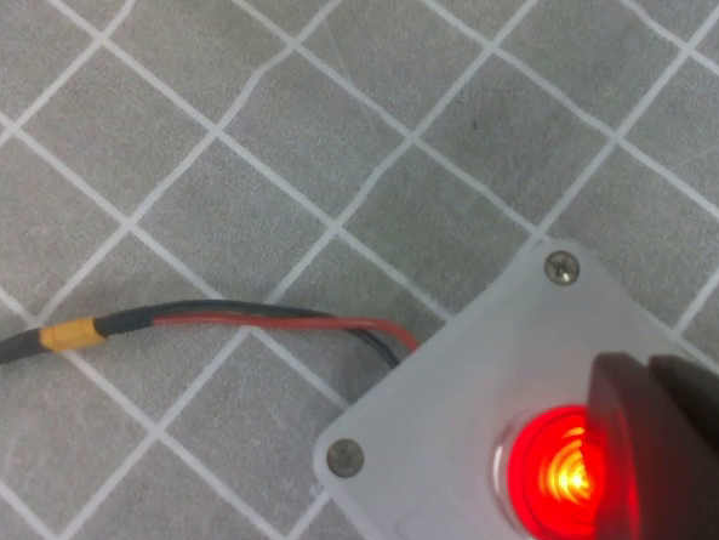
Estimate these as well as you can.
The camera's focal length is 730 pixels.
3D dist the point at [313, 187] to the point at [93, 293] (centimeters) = 8
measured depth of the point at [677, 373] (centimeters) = 11
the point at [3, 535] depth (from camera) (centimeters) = 21
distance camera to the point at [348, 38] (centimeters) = 25
